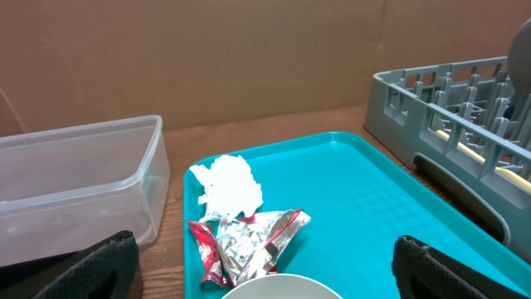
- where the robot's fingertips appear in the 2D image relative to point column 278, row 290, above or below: Above.
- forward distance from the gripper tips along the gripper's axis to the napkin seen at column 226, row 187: 21 centimeters.
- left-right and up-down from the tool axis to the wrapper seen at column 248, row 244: Left: 2 centimeters, down: 13 centimeters.
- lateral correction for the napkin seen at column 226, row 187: Left.
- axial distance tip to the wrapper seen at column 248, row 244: 13 centimeters.
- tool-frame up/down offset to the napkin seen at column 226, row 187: Down: 11 centimeters.
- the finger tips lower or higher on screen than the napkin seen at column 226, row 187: Lower.
